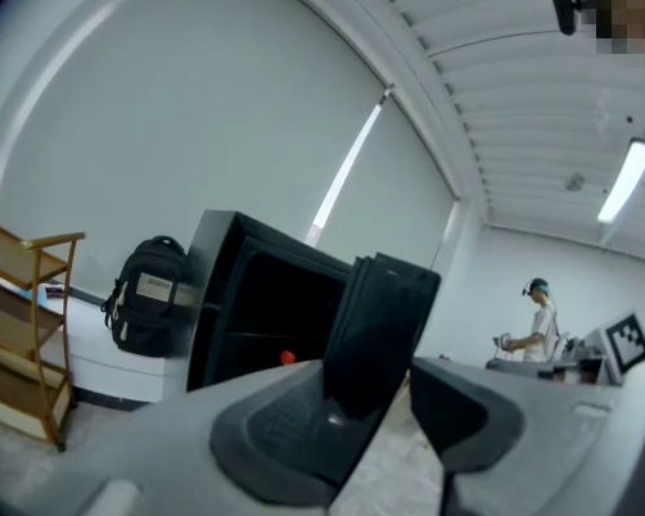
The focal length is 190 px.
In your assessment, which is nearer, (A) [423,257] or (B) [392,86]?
(B) [392,86]

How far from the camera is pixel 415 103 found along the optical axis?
1268 millimetres

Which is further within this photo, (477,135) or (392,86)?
(477,135)

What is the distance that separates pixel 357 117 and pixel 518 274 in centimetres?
308.3

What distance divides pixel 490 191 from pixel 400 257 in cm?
189.1

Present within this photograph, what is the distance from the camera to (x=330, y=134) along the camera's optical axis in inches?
44.14

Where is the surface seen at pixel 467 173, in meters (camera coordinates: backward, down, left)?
(-1.811, -1.038, -1.670)

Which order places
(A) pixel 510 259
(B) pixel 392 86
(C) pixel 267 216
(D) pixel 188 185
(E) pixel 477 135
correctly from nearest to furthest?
(D) pixel 188 185, (C) pixel 267 216, (B) pixel 392 86, (E) pixel 477 135, (A) pixel 510 259

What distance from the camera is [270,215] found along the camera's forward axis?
3.481ft

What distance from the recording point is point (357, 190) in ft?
4.26

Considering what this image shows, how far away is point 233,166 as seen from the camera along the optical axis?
89.8 cm

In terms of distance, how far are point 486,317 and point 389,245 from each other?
2.19 meters

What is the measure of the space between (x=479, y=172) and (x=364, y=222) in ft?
6.29

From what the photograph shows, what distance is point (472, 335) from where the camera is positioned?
89.36 inches

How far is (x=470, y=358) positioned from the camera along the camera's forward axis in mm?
2180

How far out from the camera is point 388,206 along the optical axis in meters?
1.50

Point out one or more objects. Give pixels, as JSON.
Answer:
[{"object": "fridge door", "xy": [384, 324]}]

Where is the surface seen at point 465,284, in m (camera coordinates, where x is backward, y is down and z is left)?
(-2.546, 0.414, -2.261)
